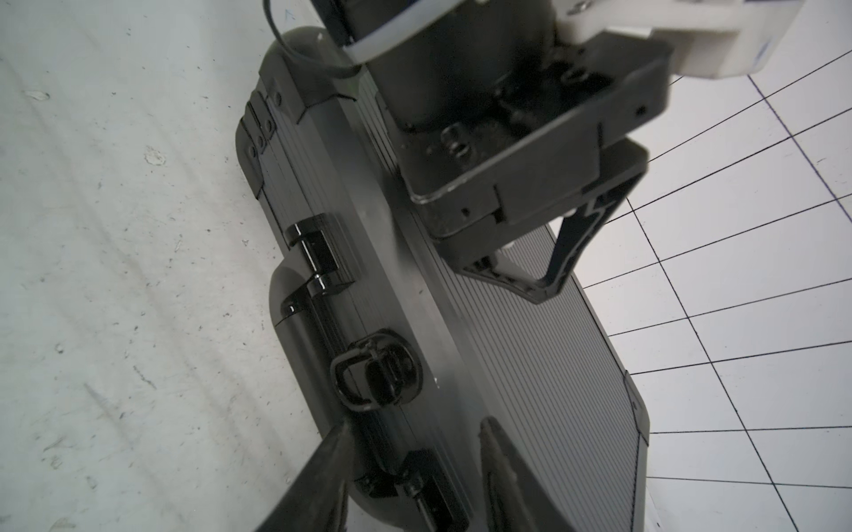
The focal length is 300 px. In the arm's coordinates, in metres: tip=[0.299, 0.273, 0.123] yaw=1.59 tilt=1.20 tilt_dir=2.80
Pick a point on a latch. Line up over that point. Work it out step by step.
Latch: pixel (378, 373)
Spot straight below the gripper: (284, 453)
Error right in the picture: about 0.003 m
Error up in the picture: about 0.024 m
Picture right, in the arm's axes = (cos(yaw), sin(yaw)) = (cos(1.59), sin(1.59)) = (-0.019, 1.000)
Picture up, in the arm's axes = (-sin(yaw), cos(yaw)) = (-1.000, -0.019)
Move = error right * picture right + error up * picture up = 0.003 * (-0.019, 1.000) + 0.024 * (-1.000, -0.019) = (-0.024, 0.003) m
New position = tip + move = (0.299, 0.273) + (-0.024, 0.003) = (0.275, 0.276) m
Distance to move = sqrt((-0.024)^2 + 0.003^2) = 0.024 m
Lined up to begin with (within 0.02 m)? 0.024 >= 0.02, so no
